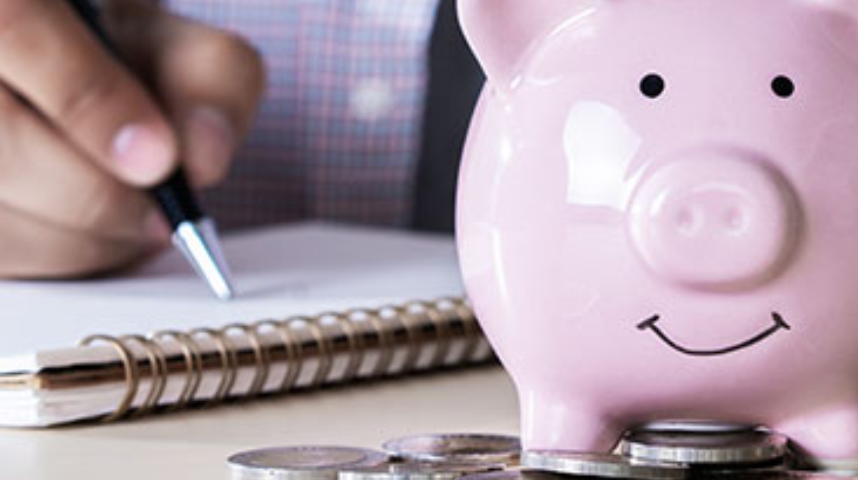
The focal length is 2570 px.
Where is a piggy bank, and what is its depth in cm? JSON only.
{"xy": [709, 190], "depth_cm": 37.4}
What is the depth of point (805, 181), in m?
0.381
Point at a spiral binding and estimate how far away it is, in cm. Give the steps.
Position in the image: (291, 354)
Edge pixels: (85, 345), (479, 331)
Apparent span = sqrt((479 - 85)^2 + (345 - 331)^2) = 394 px
Real span: about 6.9 cm
Depth = focal length * real span / apparent span = 2570 * 6.9 / 394 = 45.0 cm
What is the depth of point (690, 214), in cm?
37.5
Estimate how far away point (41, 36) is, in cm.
57.8
